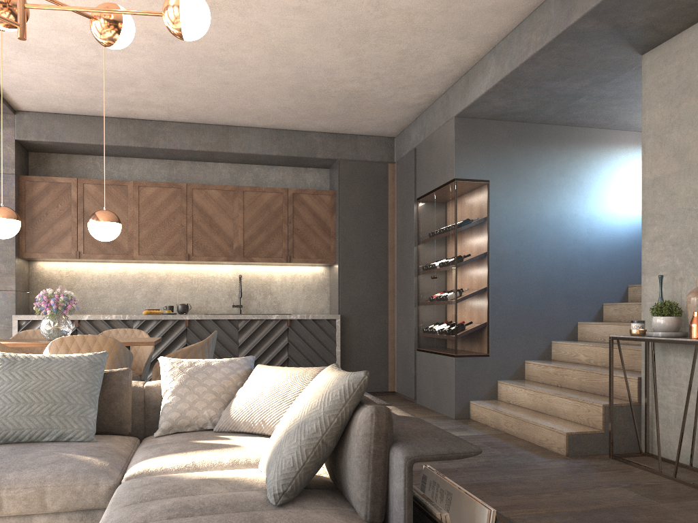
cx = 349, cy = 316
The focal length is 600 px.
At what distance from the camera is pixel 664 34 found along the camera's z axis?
386 centimetres

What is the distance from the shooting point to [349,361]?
6.99 m

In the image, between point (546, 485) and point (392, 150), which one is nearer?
point (546, 485)

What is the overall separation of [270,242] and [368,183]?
1.33m

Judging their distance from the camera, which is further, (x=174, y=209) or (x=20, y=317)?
(x=174, y=209)

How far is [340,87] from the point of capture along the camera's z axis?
556 cm

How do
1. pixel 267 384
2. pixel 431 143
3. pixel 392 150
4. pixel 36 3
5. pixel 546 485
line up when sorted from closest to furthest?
pixel 267 384 → pixel 546 485 → pixel 36 3 → pixel 431 143 → pixel 392 150

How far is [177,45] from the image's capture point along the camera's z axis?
469 cm

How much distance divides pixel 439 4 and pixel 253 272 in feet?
12.9

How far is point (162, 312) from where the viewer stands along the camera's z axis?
6706 mm

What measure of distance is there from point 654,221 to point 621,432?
4.79 ft

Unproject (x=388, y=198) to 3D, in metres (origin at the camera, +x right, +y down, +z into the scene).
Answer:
(0.47, -1.39, 7.09)

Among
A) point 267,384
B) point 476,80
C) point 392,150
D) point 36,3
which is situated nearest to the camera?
point 267,384

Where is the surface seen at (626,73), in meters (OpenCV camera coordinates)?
(2.07, -1.81, 4.50)

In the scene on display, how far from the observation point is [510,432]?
4.79 metres

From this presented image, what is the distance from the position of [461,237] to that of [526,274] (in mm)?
732

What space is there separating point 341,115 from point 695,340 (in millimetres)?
4262

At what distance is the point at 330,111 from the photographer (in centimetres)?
622

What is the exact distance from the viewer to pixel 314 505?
1873mm

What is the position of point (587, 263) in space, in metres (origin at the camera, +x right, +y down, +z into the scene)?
(2.29, -0.51, 5.80)

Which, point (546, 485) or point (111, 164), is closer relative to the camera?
point (546, 485)

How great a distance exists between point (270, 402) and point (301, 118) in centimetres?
439

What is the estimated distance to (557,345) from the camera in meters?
5.62
